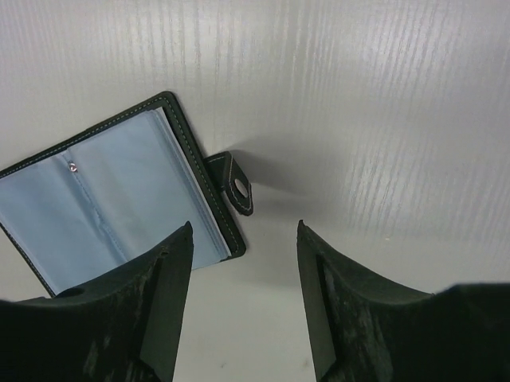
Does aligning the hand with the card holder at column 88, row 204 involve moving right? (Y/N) N
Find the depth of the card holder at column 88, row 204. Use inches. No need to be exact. 8 inches.
